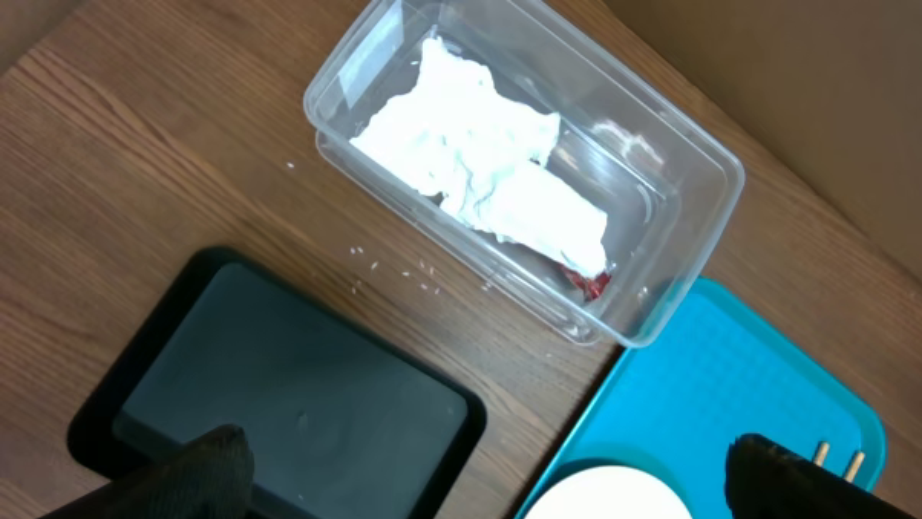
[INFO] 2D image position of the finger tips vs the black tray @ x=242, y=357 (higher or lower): lower
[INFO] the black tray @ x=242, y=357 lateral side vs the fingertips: left
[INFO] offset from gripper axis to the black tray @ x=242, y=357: 210 mm to the left / 171 mm down
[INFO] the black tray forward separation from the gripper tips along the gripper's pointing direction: 272 mm
